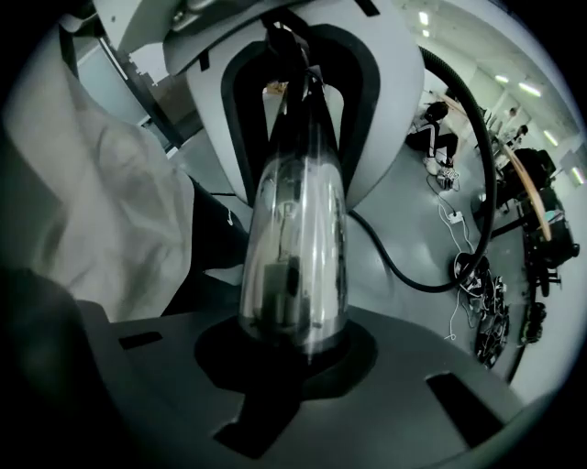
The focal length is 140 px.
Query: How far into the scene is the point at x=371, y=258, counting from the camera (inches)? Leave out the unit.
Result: 33.8
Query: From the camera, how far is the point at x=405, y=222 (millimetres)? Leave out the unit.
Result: 908
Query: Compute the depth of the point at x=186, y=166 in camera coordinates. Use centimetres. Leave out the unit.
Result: 141.8
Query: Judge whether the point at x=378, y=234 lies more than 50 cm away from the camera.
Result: Yep
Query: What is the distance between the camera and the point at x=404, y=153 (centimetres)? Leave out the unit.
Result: 115.0
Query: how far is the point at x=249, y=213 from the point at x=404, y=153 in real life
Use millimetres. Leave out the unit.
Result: 1751
